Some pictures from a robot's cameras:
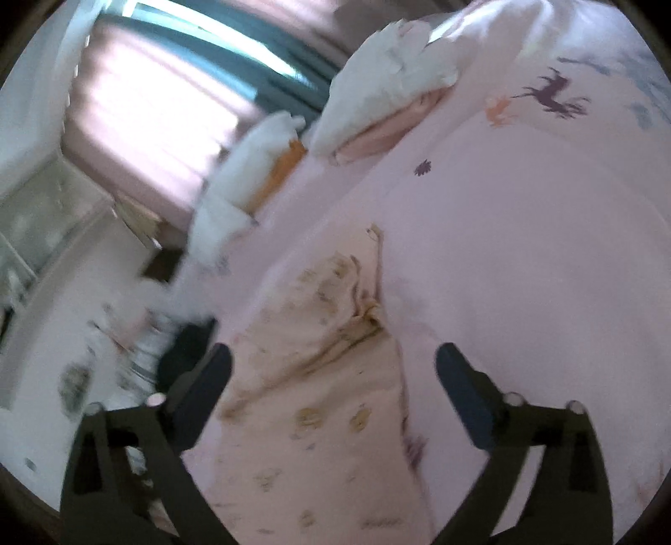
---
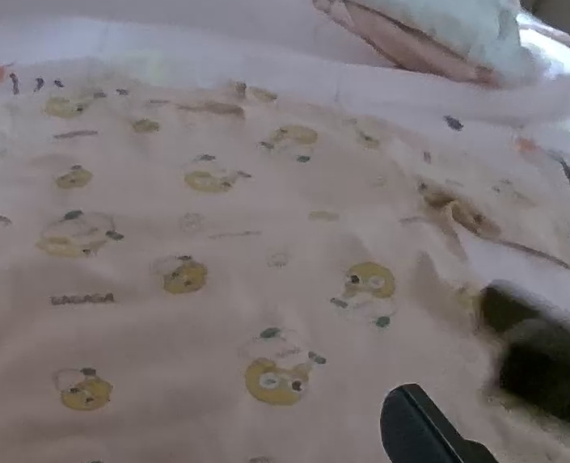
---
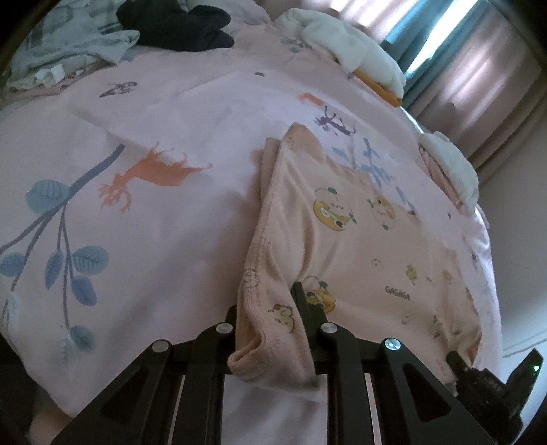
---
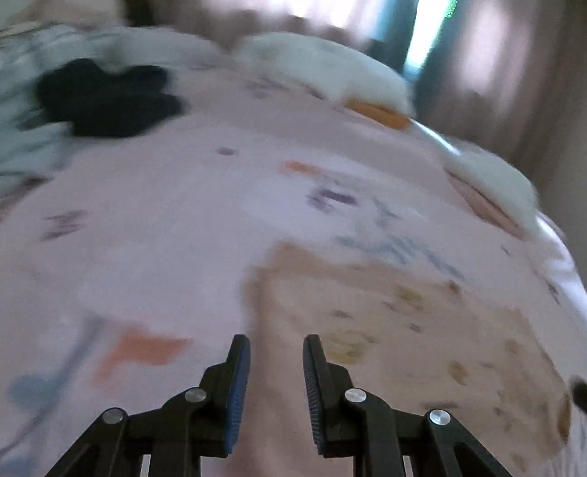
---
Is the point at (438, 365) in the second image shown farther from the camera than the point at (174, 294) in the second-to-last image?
yes
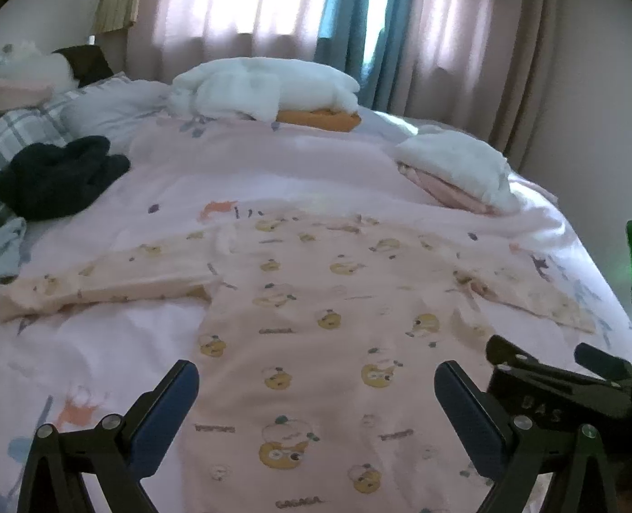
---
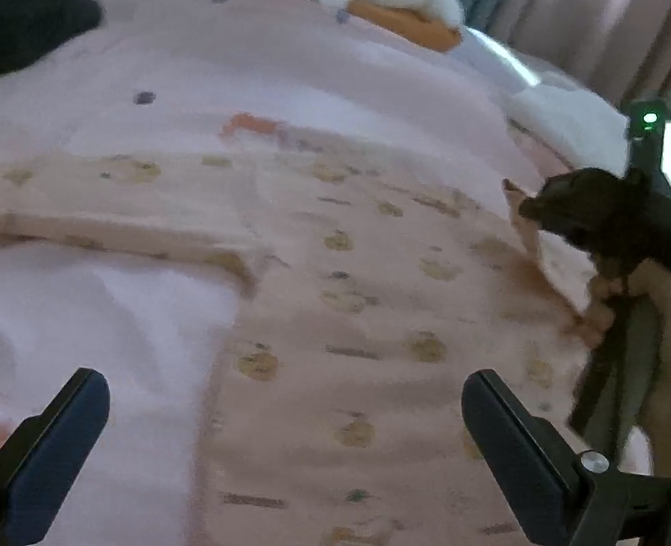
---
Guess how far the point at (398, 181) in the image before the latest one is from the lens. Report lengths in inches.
23.0
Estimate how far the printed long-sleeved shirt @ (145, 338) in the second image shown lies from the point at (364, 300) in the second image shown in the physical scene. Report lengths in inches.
5.1
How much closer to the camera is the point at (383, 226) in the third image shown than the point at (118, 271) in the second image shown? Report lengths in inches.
2.5
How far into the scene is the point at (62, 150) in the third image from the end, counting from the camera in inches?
12.9
